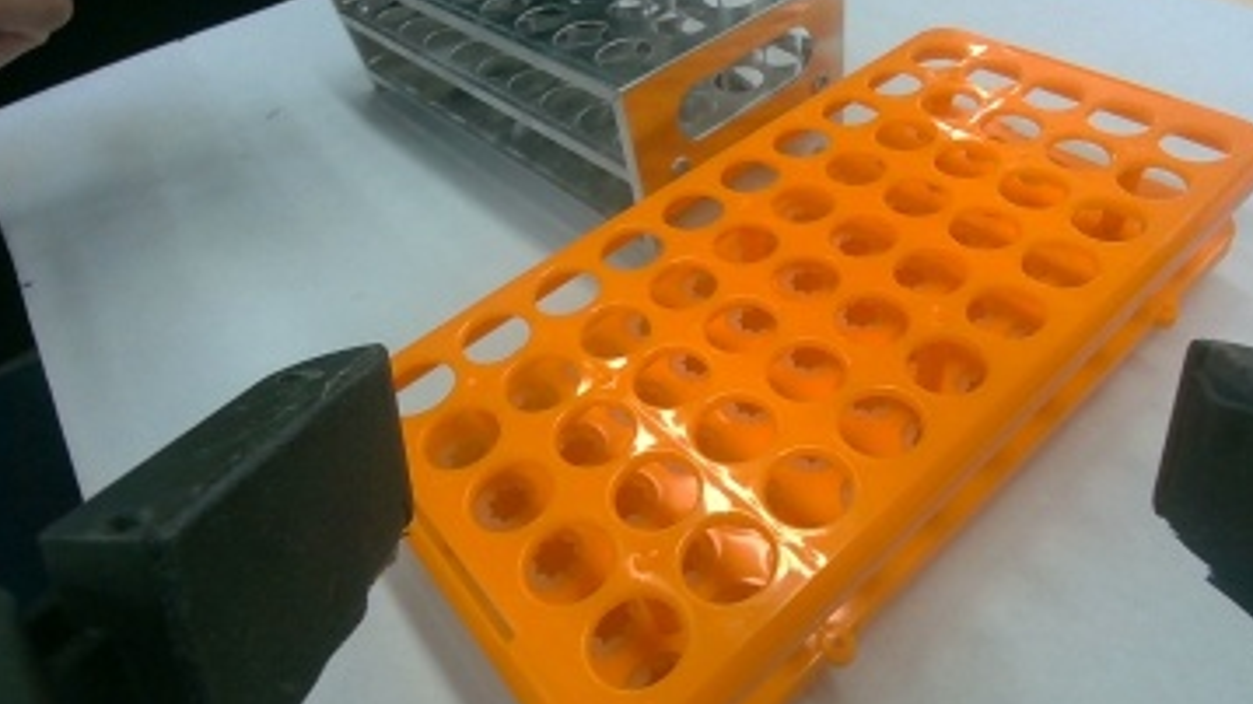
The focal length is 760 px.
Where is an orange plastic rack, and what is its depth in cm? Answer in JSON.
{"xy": [726, 415], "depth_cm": 17.4}
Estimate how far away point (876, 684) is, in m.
0.175
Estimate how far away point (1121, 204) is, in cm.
20.1
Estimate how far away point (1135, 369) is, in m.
0.224
